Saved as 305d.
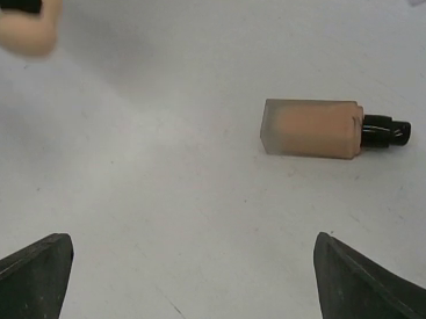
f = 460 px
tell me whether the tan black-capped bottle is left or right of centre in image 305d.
right
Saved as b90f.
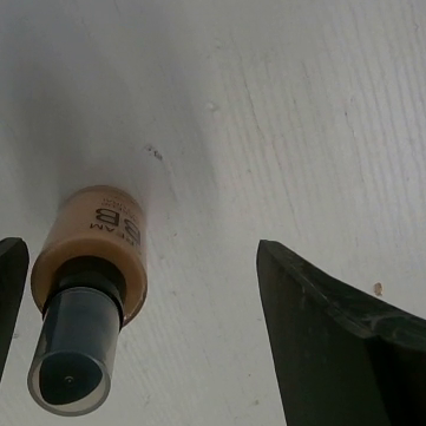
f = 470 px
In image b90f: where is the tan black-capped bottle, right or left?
left
